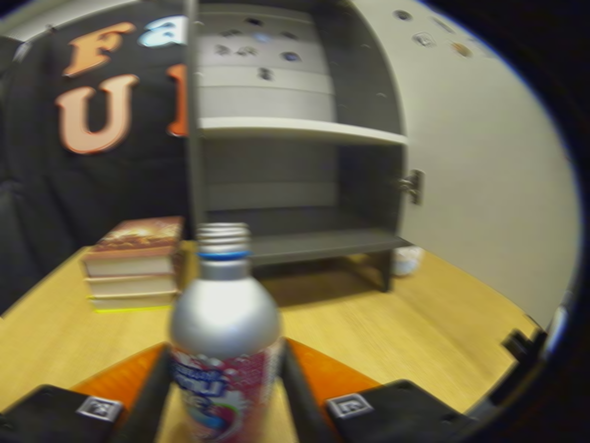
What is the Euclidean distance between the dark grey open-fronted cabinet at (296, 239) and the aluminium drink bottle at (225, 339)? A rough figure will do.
Around 31 centimeters, point to point.
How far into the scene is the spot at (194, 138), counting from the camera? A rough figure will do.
About 25 centimeters from the camera.
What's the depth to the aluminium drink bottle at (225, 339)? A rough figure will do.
Maybe 9 centimeters.
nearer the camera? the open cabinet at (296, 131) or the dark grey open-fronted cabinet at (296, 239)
Pretty sure it's the open cabinet.
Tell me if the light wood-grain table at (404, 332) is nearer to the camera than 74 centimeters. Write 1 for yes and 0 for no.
1
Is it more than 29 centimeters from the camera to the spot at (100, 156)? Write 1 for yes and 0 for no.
1
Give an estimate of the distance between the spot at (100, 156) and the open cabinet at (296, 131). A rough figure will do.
Estimated: 67 centimeters.
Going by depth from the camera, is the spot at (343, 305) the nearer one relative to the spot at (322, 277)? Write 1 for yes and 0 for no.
1
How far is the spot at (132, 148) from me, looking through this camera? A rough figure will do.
About 59 centimeters from the camera.
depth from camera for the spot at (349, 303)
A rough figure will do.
Its depth is about 43 centimeters.
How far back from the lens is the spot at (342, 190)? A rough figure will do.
The spot at (342, 190) sits about 63 centimeters away.
